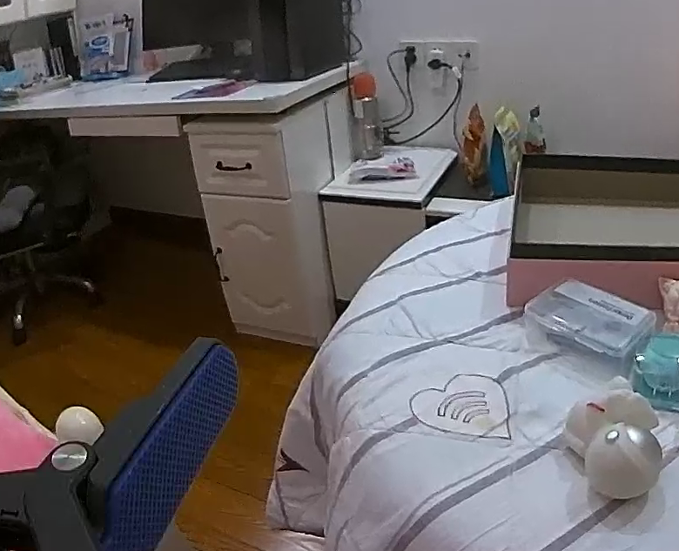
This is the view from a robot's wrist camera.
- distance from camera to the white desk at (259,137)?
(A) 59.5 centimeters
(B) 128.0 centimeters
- B
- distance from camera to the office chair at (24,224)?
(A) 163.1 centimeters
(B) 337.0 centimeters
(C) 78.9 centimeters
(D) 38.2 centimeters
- A
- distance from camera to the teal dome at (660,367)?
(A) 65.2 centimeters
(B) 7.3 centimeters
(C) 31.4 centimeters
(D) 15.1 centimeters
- C
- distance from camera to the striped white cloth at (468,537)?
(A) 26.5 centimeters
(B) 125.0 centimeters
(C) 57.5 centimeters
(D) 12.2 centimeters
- A
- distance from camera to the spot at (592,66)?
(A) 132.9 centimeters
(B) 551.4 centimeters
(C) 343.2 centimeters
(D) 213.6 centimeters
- A
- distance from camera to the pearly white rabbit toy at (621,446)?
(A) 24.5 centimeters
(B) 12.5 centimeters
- A
